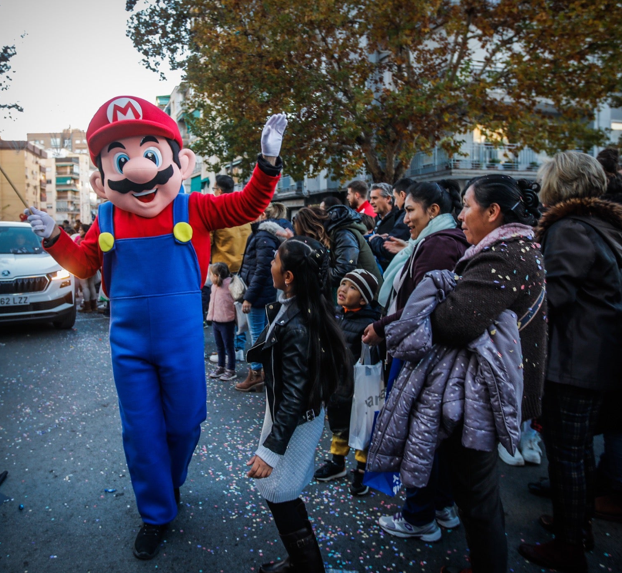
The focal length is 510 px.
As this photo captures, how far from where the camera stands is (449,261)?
270 cm

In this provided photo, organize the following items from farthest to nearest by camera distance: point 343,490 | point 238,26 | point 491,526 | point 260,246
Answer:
point 238,26 → point 260,246 → point 343,490 → point 491,526

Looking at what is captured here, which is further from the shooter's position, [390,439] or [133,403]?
[133,403]

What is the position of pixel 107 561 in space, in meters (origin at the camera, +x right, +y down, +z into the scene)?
(-1.05, 1.42, 2.61)

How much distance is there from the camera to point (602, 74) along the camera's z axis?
992 centimetres

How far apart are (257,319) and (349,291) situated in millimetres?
2333

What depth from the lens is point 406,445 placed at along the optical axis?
7.14 feet

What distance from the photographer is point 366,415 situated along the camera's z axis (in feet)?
10.0

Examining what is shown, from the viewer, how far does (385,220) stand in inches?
204

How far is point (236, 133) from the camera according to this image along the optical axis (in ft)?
39.8

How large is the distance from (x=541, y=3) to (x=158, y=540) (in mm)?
11252

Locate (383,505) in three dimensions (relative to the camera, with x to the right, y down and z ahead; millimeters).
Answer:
(458, 1379, 3192)

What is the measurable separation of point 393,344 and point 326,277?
2.20 feet

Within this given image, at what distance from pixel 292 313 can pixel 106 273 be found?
3.94 ft

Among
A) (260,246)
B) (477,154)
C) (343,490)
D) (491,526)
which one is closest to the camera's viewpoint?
(491,526)

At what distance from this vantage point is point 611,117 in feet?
74.2

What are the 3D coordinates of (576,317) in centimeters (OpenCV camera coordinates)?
(136, 16, 262)

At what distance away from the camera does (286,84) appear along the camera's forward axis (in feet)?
36.3

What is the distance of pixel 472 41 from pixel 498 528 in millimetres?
22216

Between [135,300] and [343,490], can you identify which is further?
[343,490]

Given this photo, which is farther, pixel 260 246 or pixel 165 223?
pixel 260 246

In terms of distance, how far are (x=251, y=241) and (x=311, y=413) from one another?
3.57 m

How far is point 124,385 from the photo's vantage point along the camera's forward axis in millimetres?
2728
